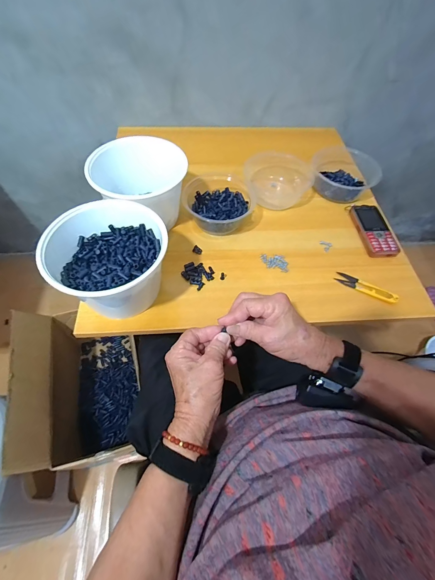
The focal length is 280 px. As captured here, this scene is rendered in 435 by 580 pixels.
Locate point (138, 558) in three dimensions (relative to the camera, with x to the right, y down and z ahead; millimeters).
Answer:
(-69, 237, 243)

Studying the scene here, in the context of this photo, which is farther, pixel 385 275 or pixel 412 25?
pixel 412 25

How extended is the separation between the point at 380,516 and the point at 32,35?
3.112 ft

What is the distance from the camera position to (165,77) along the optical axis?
0.648 metres

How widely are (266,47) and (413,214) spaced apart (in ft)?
2.797

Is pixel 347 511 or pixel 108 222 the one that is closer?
pixel 347 511

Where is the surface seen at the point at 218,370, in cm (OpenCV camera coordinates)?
(0.1, 9.7, 33.2)

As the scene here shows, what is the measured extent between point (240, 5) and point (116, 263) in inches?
23.56

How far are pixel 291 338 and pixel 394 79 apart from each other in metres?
0.792

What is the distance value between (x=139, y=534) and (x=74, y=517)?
63.4 cm

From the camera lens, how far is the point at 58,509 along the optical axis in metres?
0.646

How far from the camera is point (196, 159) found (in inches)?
29.18

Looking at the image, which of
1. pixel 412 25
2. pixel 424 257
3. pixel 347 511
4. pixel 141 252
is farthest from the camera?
pixel 424 257

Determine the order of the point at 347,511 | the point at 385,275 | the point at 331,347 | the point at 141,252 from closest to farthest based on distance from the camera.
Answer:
the point at 347,511, the point at 331,347, the point at 141,252, the point at 385,275

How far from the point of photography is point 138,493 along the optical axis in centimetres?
28.0

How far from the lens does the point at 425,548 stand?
0.194m

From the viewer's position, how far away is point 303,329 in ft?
1.135

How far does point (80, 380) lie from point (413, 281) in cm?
90.5

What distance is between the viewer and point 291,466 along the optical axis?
0.902ft

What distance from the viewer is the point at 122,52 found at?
1.980ft

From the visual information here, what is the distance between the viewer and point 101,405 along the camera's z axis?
79.0 cm

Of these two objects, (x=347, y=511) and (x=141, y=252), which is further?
(x=141, y=252)

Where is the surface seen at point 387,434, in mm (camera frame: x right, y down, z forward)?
(193, 164, 314)
